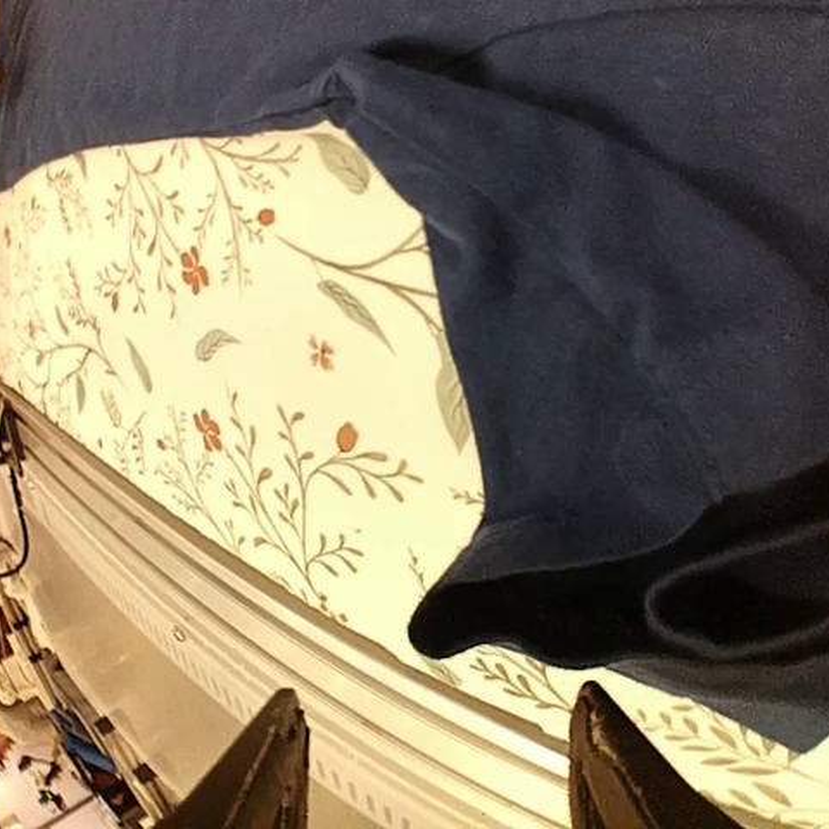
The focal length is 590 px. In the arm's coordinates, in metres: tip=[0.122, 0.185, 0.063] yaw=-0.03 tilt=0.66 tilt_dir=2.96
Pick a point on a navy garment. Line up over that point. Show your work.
Navy garment: at (700, 215)
Spot straight below the gripper: (540, 603)
Error right in the picture: about 0.022 m
Error up in the picture: about 0.081 m
Picture right, in the arm's axes = (cos(yaw), sin(yaw)) = (cos(-0.03), sin(-0.03)) = (1.000, -0.030)
Picture up, in the arm's axes = (-sin(yaw), cos(yaw)) = (0.030, 1.000)
Move = error right * picture right + error up * picture up = 0.022 * (1.000, -0.030) + 0.081 * (0.030, 1.000) = (0.024, 0.080) m
Goal = tip + move = (0.122, 0.185) + (0.024, 0.080) = (0.146, 0.265) m
Distance to move = sqrt(0.024^2 + 0.080^2) = 0.084 m
Lined up to begin with (within 0.02 m)? 0.084 >= 0.02, so no
